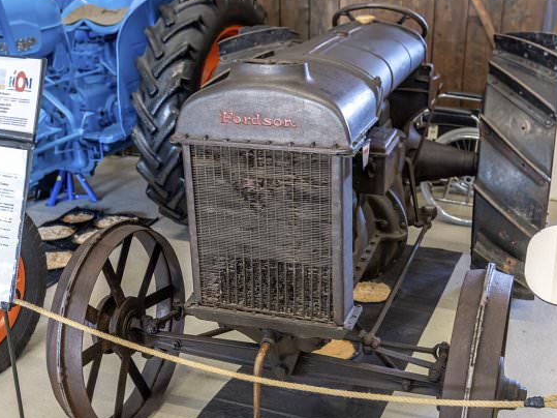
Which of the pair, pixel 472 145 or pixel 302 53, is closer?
pixel 302 53

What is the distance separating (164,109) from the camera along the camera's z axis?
4067mm

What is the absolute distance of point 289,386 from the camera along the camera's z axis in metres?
2.28

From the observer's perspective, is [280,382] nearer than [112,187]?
Yes

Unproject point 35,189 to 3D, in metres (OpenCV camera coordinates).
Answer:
(-1.62, -0.13, 5.18)

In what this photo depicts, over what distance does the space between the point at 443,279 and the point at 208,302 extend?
71.9 inches

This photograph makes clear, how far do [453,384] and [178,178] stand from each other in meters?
2.29

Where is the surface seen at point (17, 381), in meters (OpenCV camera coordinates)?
(-0.82, 0.54, 2.43)

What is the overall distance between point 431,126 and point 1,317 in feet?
9.89

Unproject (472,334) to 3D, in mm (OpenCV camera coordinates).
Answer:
(568, 367, 2246)

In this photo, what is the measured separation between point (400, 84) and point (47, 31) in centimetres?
207

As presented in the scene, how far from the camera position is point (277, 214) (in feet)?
7.74

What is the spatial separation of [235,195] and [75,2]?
3.24 metres

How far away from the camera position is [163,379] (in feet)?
9.81

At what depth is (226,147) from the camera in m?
2.34

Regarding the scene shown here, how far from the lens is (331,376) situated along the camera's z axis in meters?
2.51

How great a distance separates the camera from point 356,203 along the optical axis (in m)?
2.76

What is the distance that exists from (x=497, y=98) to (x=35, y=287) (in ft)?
7.36

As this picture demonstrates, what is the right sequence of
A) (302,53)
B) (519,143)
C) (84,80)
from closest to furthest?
(302,53) < (519,143) < (84,80)

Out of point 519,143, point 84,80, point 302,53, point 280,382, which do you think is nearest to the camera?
point 280,382

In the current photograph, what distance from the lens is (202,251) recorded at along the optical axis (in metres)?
2.50

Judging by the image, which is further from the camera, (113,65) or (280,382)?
(113,65)

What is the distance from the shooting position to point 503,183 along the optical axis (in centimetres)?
351
